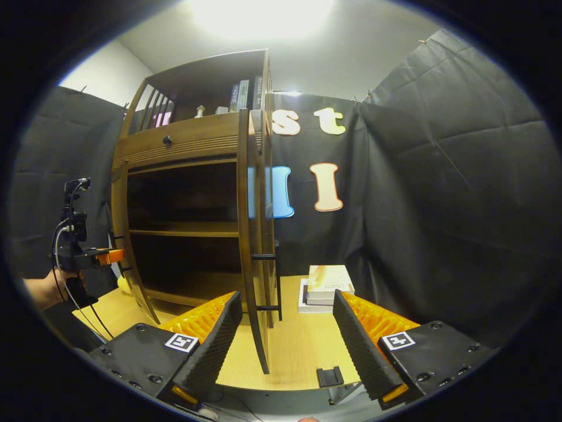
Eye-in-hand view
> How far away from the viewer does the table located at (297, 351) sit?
40.2cm
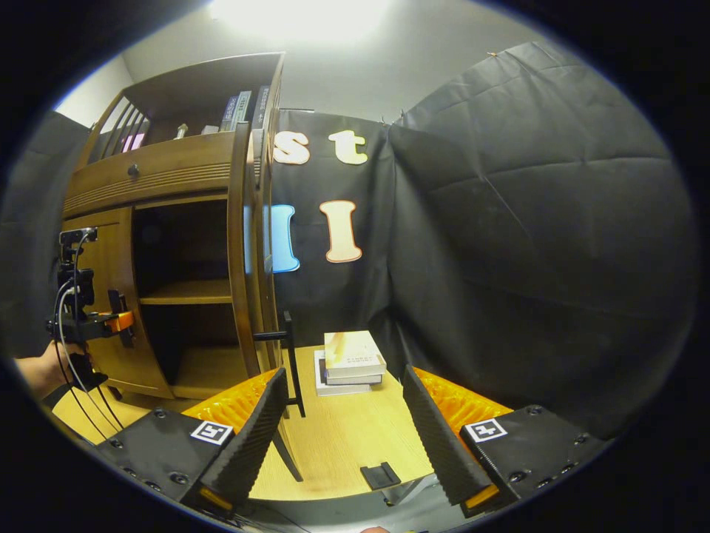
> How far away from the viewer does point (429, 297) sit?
85.1cm
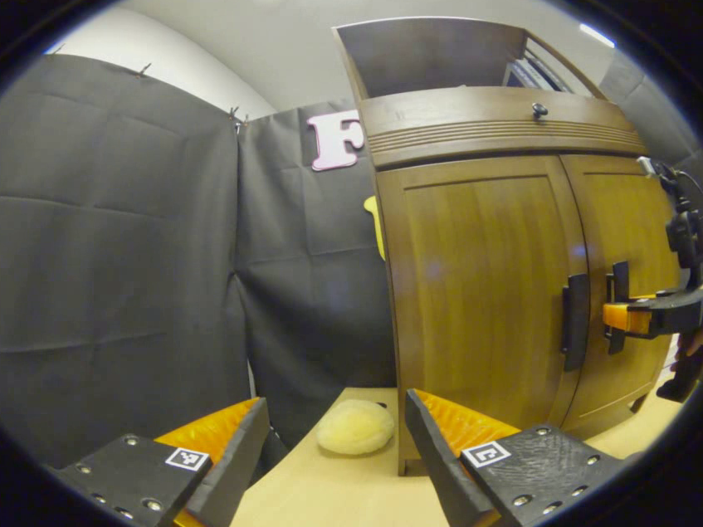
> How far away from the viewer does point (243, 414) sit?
11.1cm
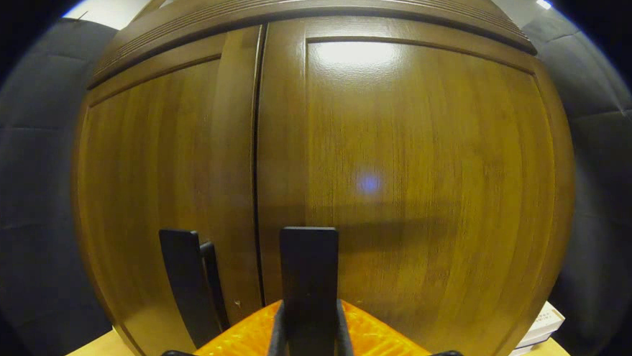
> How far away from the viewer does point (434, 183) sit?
13.0cm
